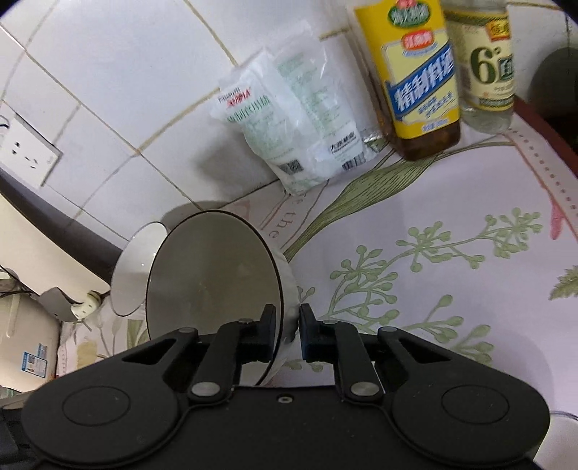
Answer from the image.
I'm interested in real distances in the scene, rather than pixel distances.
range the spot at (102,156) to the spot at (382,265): 0.33 m
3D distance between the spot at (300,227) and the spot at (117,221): 0.28 m
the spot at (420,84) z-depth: 0.17 m
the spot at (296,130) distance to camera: 0.22 m
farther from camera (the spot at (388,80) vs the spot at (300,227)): the spot at (300,227)
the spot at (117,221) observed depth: 0.35 m
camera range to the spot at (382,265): 0.21 m
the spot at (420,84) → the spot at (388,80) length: 0.03 m
